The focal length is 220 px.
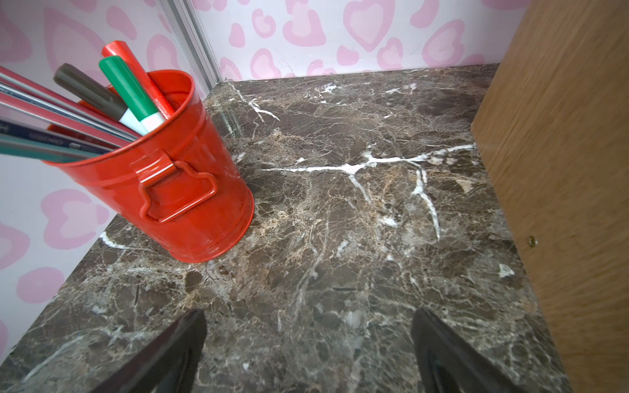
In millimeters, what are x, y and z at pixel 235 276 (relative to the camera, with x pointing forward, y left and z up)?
(184, 60, -63)

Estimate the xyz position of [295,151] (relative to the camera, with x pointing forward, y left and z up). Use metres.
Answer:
(0.265, 0.015, 0.050)

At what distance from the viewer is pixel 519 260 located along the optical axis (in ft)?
0.52

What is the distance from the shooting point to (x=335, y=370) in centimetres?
13.8

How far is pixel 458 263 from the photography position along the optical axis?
164mm

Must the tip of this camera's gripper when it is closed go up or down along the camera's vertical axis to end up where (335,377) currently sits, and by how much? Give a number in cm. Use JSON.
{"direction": "down", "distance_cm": 5.5}

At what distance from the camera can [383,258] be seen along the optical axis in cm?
17.4

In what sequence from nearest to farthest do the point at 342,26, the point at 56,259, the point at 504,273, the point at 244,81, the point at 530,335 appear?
the point at 530,335, the point at 504,273, the point at 56,259, the point at 342,26, the point at 244,81

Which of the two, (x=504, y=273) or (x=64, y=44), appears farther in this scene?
(x=64, y=44)

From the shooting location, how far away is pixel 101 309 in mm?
185

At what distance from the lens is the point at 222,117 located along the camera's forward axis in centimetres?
33.6

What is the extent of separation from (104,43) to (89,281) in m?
0.27

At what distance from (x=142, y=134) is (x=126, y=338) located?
147mm

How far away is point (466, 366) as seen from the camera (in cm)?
6.7

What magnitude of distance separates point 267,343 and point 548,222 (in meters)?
0.20

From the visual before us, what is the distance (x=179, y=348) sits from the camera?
0.08 meters

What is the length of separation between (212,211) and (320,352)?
0.388 ft

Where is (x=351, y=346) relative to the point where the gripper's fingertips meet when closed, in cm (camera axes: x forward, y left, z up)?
(4.9, -2.8, -4.2)

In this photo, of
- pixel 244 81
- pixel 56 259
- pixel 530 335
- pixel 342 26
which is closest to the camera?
pixel 530 335

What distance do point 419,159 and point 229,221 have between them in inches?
7.67

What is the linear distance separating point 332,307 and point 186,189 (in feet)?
0.41

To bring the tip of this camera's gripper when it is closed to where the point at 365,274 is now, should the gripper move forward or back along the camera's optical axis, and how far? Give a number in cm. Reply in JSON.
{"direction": "forward", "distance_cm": 7.4}

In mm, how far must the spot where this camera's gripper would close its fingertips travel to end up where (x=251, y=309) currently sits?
89

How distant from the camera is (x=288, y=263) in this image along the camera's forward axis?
18.4 centimetres

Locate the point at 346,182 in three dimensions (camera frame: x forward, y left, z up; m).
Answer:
(0.225, -0.039, 0.013)

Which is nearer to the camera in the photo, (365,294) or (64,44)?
(365,294)

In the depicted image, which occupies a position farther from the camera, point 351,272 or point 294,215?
point 294,215
